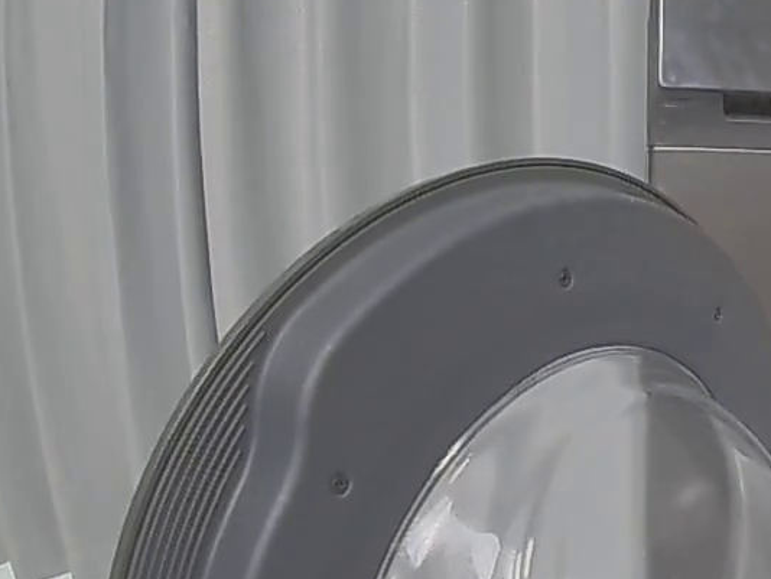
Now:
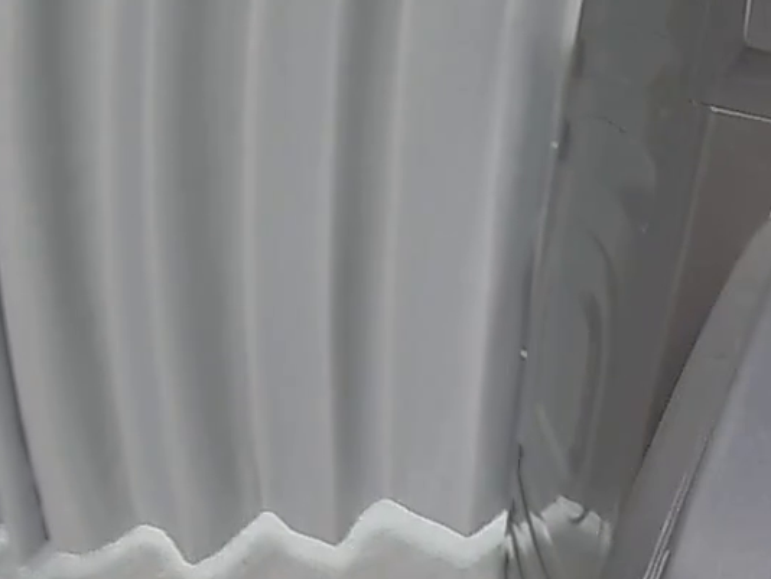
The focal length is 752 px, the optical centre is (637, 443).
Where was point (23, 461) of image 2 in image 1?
hidden
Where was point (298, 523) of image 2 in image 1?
out of view
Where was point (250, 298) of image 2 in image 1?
hidden
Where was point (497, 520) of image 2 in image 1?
out of view
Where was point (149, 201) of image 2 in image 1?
hidden
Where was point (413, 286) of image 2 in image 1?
hidden
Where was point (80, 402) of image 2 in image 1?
hidden
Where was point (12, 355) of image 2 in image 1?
hidden
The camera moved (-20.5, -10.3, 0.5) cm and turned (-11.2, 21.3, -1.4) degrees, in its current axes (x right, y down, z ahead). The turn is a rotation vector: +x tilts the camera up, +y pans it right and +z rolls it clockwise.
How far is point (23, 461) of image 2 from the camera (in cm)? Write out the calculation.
Match in image 1: hidden, so can't triangulate
Estimated depth ≈ 81.2 cm
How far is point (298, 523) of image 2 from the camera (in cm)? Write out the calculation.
Match in image 1: out of view, so can't triangulate
Estimated depth ≈ 105.8 cm
